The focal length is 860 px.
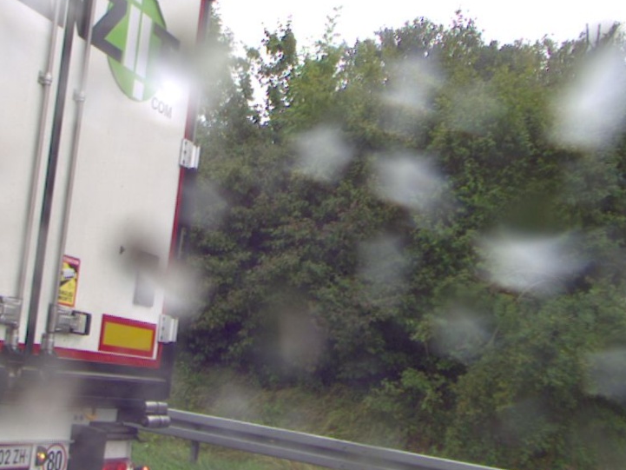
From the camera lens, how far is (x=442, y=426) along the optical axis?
42.0 feet

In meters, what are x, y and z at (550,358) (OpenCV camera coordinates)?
(3.01, 1.55, 11.43)

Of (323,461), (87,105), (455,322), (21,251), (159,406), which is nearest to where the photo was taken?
(21,251)

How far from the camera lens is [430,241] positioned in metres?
12.7

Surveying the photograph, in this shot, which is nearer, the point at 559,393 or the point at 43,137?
the point at 43,137

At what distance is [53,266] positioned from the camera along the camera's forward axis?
13.1 feet

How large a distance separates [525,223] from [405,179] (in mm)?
1978

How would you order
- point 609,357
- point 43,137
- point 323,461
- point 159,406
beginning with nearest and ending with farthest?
point 43,137 → point 159,406 → point 323,461 → point 609,357

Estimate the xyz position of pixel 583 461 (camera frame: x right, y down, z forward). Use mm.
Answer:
(3586, 2931, 11792)

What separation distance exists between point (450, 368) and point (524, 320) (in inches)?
87.5

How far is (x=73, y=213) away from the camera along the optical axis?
424 cm

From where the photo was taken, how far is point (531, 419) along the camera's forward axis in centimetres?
1189

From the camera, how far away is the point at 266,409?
13094 millimetres

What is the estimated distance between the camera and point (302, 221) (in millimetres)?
14109

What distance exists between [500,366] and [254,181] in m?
5.45

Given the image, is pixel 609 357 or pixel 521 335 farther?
pixel 609 357

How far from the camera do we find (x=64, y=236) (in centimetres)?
418

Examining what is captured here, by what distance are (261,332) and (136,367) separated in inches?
356

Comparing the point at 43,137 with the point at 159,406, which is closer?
the point at 43,137

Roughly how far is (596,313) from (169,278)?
28.6ft

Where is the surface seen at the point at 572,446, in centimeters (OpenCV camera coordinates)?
(350, 280, 1201)

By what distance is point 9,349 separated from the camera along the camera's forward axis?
12.4 ft

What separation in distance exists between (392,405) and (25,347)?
9286 millimetres
